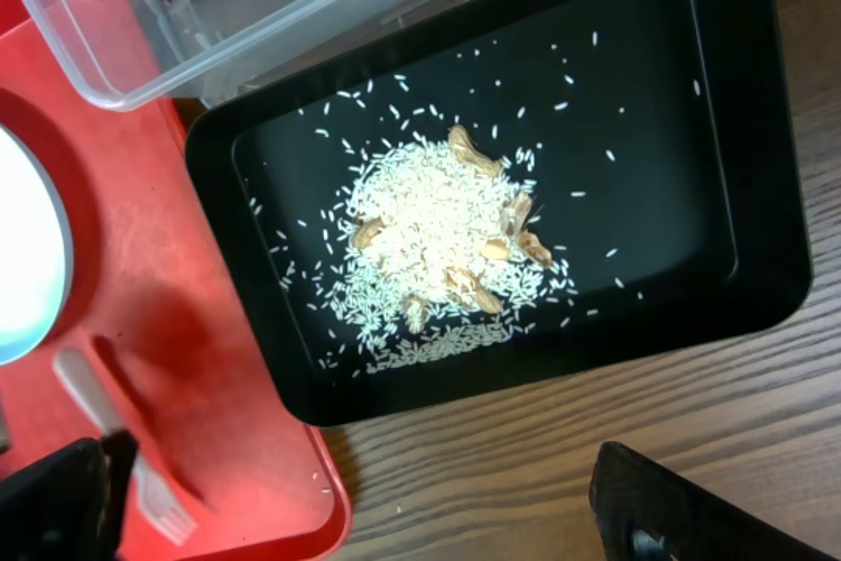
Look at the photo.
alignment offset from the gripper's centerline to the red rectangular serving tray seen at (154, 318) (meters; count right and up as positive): (-0.131, -0.092)
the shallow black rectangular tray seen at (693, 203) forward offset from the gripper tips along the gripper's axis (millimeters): 182
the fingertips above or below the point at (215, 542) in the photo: above
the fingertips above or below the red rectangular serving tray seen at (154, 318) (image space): below
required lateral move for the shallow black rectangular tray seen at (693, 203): right
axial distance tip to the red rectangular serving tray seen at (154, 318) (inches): 8.8
